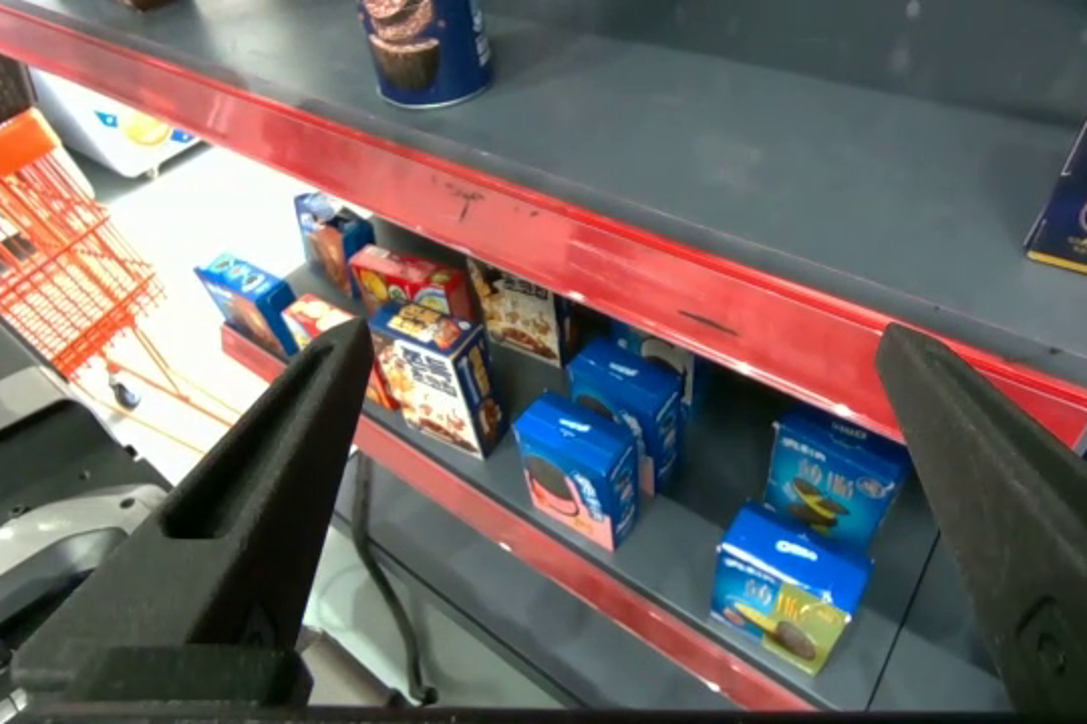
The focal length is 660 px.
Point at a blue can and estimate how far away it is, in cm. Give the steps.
Location: (431, 51)
Opposite edges: (373, 54), (490, 54)
Size in the image = 490 - 373 = 117 px
Actual size ~ 6.2 cm
Depth = focal length * actual size / size in the image = 660 * 6.2 / 117 = 35.0 cm
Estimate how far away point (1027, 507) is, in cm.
8.0
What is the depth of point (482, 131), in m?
0.34
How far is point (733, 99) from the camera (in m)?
0.34
